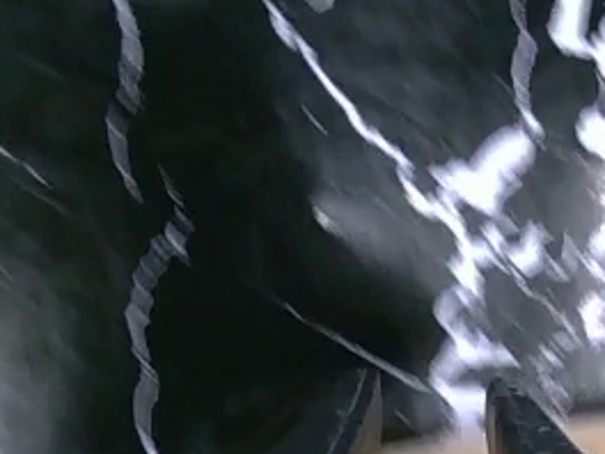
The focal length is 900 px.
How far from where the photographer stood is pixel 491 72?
0.157 metres

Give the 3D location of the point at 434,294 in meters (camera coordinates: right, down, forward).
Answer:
(0.024, 0.012, 0.162)

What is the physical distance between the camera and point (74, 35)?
0.144 m

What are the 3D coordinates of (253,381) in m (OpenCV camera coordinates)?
(-0.008, 0.027, 0.159)

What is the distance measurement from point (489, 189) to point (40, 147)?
0.075 metres

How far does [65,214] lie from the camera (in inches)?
5.86

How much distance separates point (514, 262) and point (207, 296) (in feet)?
0.184

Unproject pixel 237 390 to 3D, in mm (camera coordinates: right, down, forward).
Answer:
(-11, 29, 159)

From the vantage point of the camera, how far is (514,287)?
0.165 m

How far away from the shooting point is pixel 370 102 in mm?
154

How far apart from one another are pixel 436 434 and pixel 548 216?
1.83 inches

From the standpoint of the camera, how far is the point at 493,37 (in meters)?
0.156

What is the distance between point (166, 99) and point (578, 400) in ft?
0.316

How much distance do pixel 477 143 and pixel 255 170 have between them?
0.040 metres

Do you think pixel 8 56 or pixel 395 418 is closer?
pixel 8 56

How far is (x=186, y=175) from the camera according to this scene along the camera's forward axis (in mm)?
151

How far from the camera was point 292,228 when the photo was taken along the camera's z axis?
0.510 ft

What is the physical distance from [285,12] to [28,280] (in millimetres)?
59

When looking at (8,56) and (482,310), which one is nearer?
(8,56)

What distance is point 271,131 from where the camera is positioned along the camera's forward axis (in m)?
0.152
